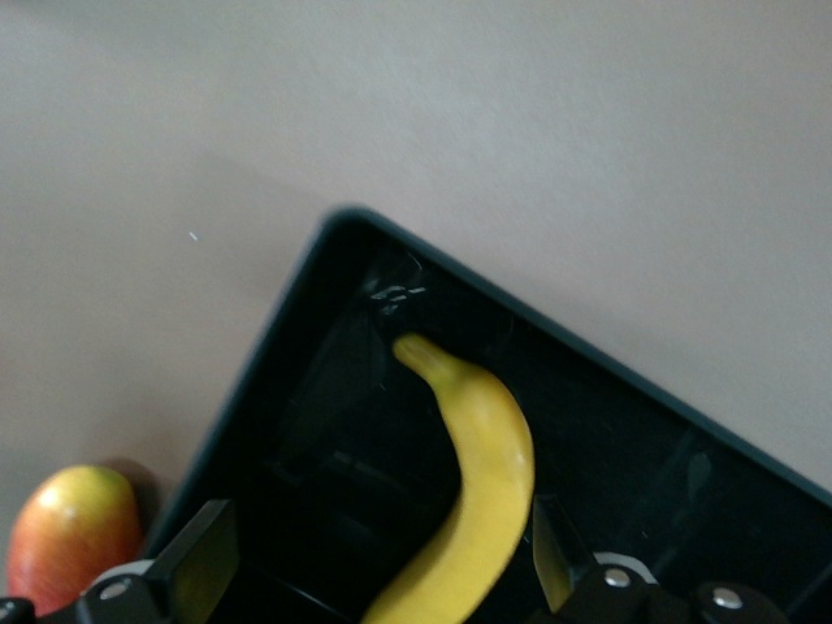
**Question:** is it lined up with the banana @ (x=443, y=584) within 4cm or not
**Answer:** no

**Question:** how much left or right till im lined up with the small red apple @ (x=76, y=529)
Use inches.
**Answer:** left by 6.7in

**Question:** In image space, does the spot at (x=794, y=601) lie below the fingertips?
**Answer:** yes

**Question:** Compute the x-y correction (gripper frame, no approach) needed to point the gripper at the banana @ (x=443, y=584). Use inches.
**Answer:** right by 0.9in, then down by 3.2in

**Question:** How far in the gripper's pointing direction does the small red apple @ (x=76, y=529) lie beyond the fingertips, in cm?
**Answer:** 9.1cm

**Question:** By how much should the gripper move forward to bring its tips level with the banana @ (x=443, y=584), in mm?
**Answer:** 86mm

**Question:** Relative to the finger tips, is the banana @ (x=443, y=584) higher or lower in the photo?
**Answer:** lower

